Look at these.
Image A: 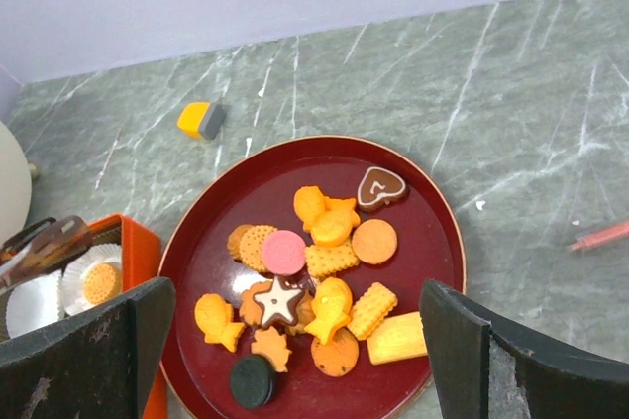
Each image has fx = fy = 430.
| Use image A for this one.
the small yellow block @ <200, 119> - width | 5.7 cm |
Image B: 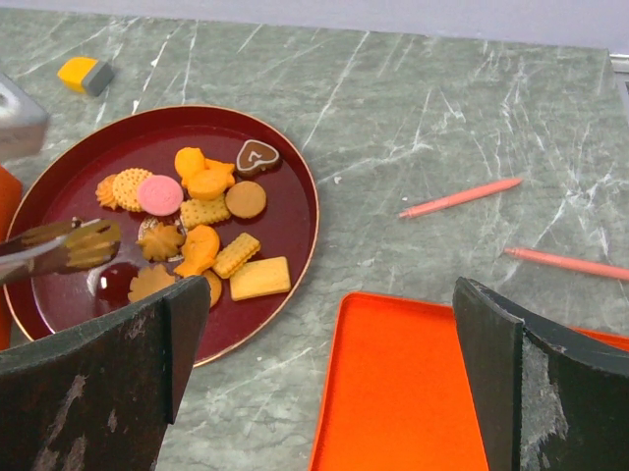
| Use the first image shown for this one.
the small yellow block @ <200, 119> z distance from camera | 52.7 cm |
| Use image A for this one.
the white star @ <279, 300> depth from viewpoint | 38.0 cm |
